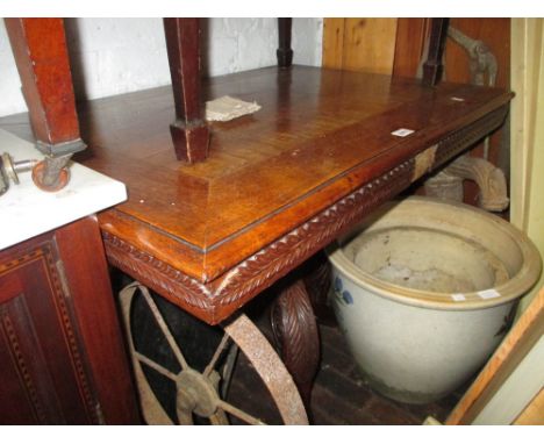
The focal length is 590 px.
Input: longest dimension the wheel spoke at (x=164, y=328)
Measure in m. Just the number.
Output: 0.21
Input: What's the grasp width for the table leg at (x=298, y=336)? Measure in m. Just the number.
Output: 0.10
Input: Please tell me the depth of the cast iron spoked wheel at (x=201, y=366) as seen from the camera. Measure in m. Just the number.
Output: 1.46
